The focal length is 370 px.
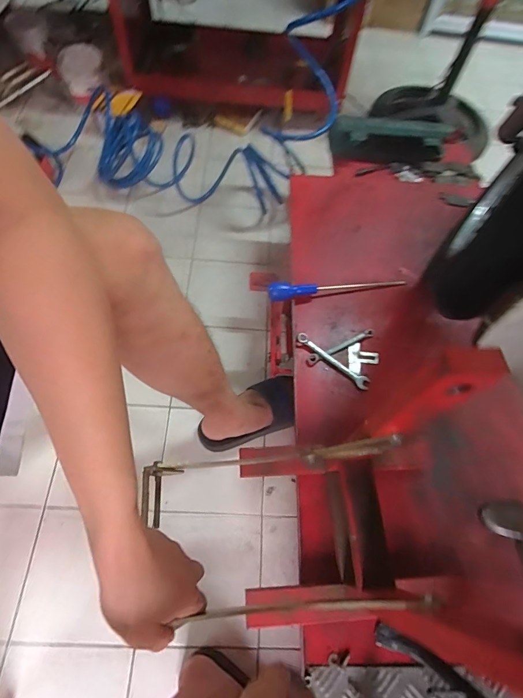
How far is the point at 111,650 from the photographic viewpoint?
58.8 cm

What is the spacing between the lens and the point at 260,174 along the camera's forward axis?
0.945 meters

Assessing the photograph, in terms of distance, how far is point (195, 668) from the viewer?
1.758 ft

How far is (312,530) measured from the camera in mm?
530

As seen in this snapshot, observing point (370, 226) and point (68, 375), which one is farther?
point (370, 226)

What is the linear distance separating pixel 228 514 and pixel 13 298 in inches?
22.70

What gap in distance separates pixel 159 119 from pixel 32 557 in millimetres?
1101

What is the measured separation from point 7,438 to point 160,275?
0.725 feet

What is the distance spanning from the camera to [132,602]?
266mm

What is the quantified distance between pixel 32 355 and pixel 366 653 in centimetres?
52.0

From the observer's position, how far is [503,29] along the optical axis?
114.1cm

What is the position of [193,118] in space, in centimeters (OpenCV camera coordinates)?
(-21.1, -71.8, 115.5)

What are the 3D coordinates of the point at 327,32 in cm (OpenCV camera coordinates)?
(20.1, -96.2, 112.9)

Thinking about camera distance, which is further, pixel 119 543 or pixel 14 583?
pixel 14 583

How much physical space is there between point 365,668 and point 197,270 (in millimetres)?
822

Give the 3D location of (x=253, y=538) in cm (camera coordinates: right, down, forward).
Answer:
(-1.4, 34.3, 67.3)

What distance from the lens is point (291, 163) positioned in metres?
1.055

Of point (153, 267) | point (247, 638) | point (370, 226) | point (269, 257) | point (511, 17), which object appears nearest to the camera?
point (153, 267)

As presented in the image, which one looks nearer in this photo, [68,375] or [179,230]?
[68,375]

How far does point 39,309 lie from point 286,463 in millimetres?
393

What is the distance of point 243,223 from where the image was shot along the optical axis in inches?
39.44

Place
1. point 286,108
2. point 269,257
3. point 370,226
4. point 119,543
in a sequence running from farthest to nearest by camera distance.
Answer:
point 286,108 > point 269,257 > point 370,226 > point 119,543

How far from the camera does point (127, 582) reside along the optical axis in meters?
0.264
